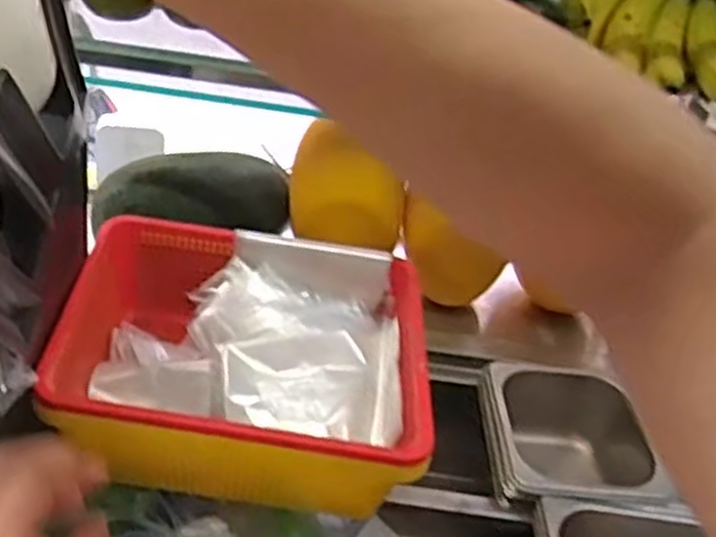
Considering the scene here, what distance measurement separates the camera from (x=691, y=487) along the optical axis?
0.24 m

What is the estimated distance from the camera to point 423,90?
0.26 m

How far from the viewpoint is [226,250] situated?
85.7cm

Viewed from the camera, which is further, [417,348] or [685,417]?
[417,348]

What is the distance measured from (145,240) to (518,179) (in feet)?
2.15

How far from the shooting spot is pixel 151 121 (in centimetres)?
107.2

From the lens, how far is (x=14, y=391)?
58.8cm

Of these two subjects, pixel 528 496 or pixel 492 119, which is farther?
pixel 528 496

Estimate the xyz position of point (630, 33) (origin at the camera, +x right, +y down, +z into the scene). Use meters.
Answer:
(0.267, -0.234, 0.817)

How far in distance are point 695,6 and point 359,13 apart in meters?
0.70

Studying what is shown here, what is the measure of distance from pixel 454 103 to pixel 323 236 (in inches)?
27.49

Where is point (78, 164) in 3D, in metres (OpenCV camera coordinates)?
(-0.259, -0.096, 0.713)

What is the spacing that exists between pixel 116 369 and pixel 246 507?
19.0 cm

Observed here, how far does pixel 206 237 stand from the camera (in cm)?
85.3

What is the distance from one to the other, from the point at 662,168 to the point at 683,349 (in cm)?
5.1

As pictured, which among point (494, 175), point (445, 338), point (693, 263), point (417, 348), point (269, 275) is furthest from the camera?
point (445, 338)

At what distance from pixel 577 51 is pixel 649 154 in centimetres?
4.0

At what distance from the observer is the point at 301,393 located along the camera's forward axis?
0.79m

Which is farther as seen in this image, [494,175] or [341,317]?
[341,317]

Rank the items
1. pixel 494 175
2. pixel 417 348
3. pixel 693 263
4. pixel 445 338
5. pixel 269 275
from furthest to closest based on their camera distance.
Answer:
pixel 445 338 → pixel 269 275 → pixel 417 348 → pixel 494 175 → pixel 693 263

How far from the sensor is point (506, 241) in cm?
26.6

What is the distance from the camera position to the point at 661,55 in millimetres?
788

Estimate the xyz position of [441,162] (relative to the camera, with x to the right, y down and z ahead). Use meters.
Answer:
(0.027, -0.035, 0.267)
